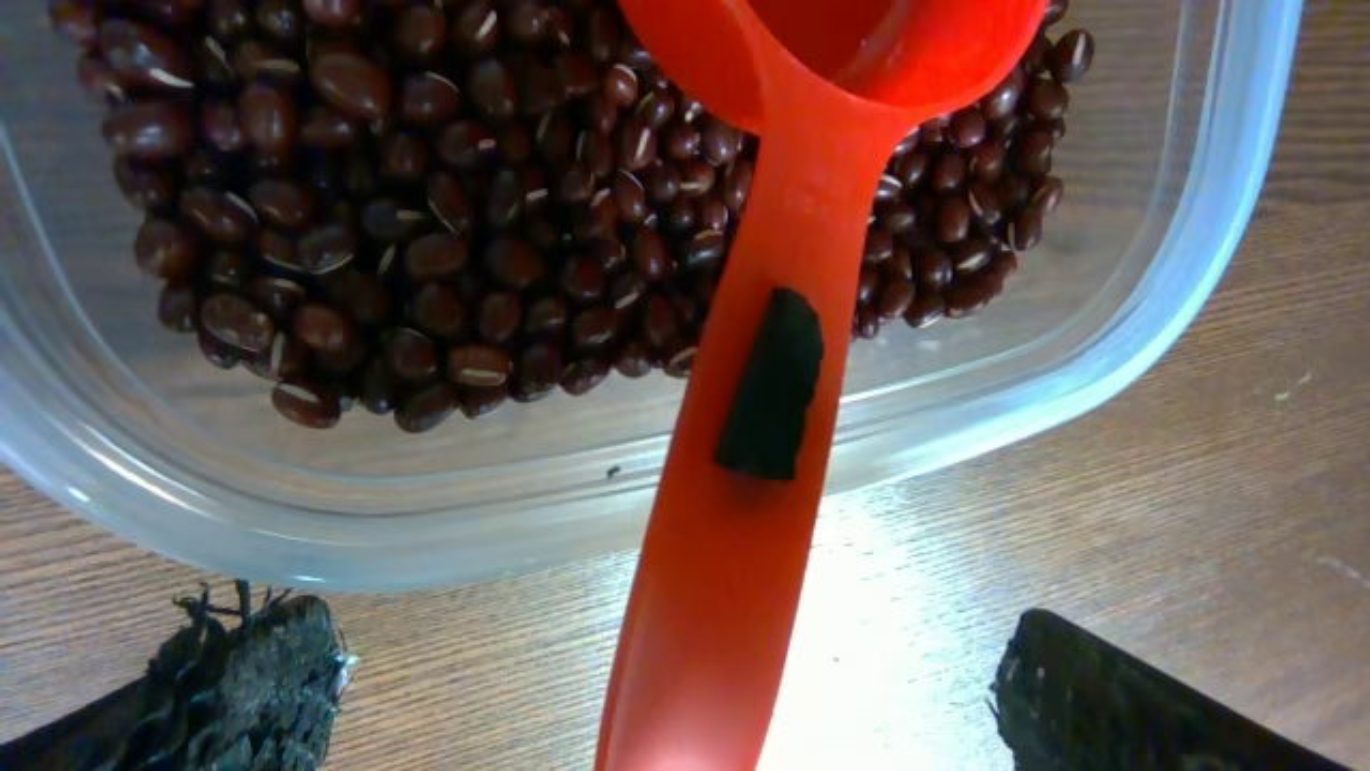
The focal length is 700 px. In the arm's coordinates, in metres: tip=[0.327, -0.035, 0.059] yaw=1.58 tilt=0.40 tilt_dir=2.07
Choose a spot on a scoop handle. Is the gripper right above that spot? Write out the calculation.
Scoop handle: at (731, 532)
Spot straight below the gripper: (575, 468)
Error right in the image ~ -0.002 m
Error up in the image ~ 0.026 m (measured parallel to the ground, though from here the point appears below the landing spot)
Image right, in the arm's axes = (cos(yaw), sin(yaw)) = (cos(1.58), sin(1.58)) = (-0.009, 1.000)
Image up, in the arm's axes = (-sin(yaw), cos(yaw)) = (-1.000, -0.009)
Move = error right * image right + error up * image up = -0.002 * (-0.009, 1.000) + 0.026 * (-1.000, -0.009) = (-0.026, -0.002) m
Goal = tip + move = (0.327, -0.035) + (-0.026, -0.002) = (0.301, -0.037) m
Length of the move = sqrt((-0.026)**2 + (-0.002)**2) = 0.026 m
Lined up (within 0.02 m)? 0.026 >= 0.02, so no
